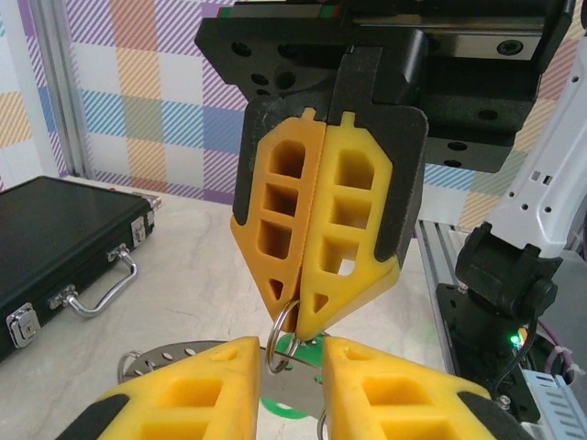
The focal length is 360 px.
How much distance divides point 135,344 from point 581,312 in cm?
59.2

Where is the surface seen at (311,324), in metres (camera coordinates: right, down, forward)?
(0.007, 0.029, 0.103)

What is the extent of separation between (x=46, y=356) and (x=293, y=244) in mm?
381

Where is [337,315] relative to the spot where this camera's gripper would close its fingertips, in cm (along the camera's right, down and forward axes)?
(1.3, -0.8, 1.0)

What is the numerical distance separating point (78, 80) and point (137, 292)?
1.709ft

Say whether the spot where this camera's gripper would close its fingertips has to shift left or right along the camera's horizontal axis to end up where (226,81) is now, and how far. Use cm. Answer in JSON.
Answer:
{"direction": "left", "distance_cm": 2.3}

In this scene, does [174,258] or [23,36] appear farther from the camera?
[23,36]

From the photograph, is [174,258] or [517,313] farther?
[174,258]

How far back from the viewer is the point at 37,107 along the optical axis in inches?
27.33

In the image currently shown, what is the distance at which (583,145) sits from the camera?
0.310 m

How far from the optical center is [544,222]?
0.338 meters

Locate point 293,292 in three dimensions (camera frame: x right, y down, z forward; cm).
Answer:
(0.1, 2.1, 10.4)

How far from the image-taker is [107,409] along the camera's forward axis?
0.061 metres

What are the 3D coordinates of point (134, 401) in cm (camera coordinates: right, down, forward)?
(-2.7, 3.2, 6.3)

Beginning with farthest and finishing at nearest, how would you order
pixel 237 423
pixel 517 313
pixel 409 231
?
pixel 517 313 > pixel 409 231 > pixel 237 423

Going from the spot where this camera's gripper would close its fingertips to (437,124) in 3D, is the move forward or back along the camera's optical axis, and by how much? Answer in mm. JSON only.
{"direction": "forward", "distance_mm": 32}

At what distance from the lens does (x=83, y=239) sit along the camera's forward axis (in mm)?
433

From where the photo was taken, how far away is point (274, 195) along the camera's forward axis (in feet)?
0.352

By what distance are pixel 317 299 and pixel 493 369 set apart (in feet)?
1.253

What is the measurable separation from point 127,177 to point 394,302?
0.637 meters

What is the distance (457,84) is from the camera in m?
0.107

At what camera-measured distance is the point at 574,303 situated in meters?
0.521

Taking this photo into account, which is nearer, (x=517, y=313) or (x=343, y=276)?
(x=343, y=276)

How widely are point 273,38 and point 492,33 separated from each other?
2.26 inches

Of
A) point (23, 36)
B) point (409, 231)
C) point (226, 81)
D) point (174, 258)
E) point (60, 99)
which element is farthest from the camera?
point (60, 99)

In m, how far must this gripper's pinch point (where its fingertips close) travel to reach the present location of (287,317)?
0.015

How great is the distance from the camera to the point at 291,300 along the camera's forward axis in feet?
0.345
